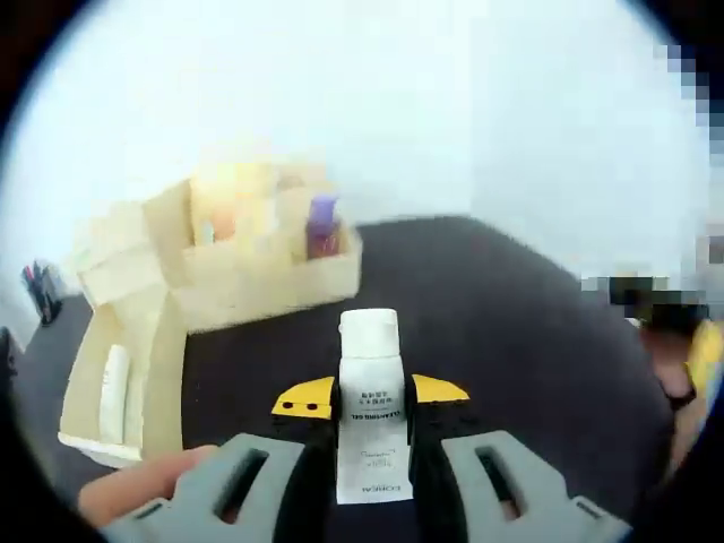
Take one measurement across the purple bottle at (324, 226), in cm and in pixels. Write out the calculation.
Actual size ≈ 3.5 cm
Edges: (307, 227), (338, 226)
Size in pixels = sqrt((338 - 307)^2 + (227 - 226)^2) = 31 px
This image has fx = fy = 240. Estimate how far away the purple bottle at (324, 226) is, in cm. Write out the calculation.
Distance from the camera = focal length * actual size / size in pixels = 240 * 3.5 / 31 = 27.1 cm
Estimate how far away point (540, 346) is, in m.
0.21
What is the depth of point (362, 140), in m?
0.39
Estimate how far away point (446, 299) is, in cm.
29.0
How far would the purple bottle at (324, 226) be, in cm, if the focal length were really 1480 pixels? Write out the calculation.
Distance from the camera = focal length * actual size / size in pixels = 1480 * 3.5 / 31 = 167.1 cm
